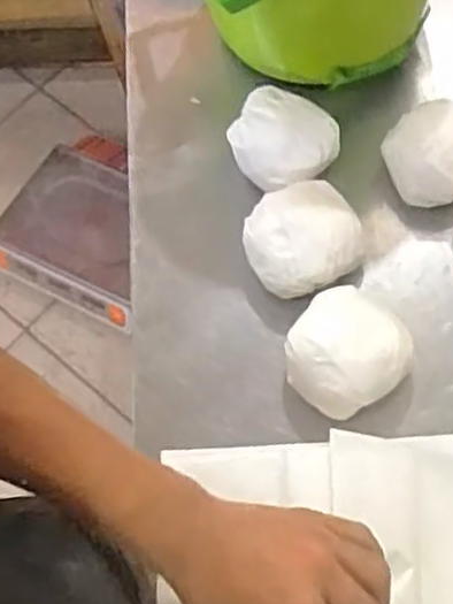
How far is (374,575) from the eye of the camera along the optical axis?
45.2 centimetres

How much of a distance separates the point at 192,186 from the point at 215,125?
5.9cm

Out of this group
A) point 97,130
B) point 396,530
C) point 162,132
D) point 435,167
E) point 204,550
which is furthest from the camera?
point 97,130

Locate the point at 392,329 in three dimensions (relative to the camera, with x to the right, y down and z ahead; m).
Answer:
(0.114, 0.019, 0.536)

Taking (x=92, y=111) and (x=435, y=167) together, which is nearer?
(x=435, y=167)

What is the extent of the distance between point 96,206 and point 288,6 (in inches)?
37.81

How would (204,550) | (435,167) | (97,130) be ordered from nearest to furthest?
(204,550), (435,167), (97,130)

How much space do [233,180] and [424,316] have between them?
194mm

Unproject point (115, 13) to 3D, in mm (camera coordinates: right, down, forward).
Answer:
(-170, -444, 1206)

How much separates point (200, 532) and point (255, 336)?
181 millimetres

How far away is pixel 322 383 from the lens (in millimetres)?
528

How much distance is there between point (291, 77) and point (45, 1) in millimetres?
762

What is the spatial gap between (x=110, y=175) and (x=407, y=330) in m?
1.079

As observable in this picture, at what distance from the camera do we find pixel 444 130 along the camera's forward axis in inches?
23.14

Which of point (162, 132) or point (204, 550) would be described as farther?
point (162, 132)

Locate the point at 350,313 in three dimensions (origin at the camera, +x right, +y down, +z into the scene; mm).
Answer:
(86, 7, 542)

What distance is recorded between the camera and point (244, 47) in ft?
2.144

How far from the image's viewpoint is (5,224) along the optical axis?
153.0 centimetres

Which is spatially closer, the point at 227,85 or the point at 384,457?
the point at 384,457

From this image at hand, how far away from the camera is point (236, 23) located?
0.634 m

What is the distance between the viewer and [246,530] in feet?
1.490

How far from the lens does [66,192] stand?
153.9 cm

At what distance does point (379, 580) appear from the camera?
456mm
